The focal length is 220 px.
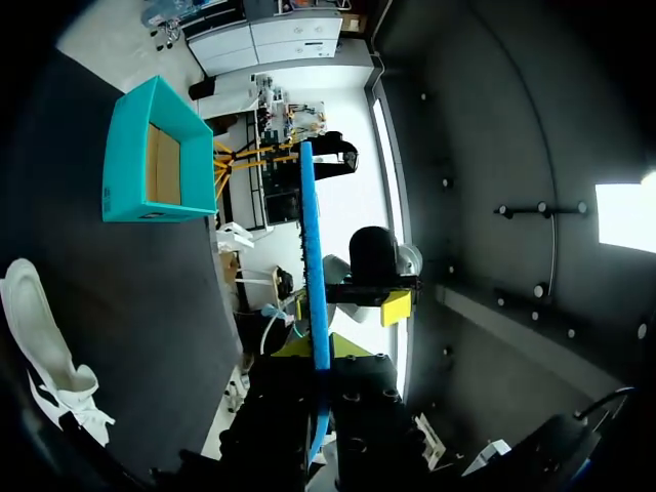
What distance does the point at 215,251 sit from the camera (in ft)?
2.93

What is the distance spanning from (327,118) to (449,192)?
7.200 ft

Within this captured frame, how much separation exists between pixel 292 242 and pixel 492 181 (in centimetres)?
276.3

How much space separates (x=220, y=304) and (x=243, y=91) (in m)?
2.63

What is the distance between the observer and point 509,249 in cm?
173.5

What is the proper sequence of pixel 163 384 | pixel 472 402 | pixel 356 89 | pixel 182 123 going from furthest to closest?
1. pixel 356 89
2. pixel 472 402
3. pixel 182 123
4. pixel 163 384

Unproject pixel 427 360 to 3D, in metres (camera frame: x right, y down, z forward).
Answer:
(1.845, 1.977, 3.260)

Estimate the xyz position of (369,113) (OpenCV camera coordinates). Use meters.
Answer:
(0.737, -2.350, 3.098)

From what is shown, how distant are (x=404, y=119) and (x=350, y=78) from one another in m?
1.16

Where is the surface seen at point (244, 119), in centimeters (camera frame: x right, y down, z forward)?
(-128.0, -206.7, 276.6)

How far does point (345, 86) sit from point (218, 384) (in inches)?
166.04

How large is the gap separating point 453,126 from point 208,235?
10.026 feet

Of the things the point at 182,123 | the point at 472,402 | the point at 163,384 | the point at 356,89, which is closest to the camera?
the point at 163,384

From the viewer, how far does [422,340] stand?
3.21 m

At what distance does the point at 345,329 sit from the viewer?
3.39 meters

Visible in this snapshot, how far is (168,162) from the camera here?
506 millimetres

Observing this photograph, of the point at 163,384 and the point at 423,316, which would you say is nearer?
the point at 163,384

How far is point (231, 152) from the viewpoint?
2.36 m

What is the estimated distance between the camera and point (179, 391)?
1.305 feet

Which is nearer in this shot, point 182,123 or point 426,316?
point 182,123

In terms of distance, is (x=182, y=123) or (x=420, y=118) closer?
(x=182, y=123)

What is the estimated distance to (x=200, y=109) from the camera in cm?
200.5

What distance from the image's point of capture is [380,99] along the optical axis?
260.7cm
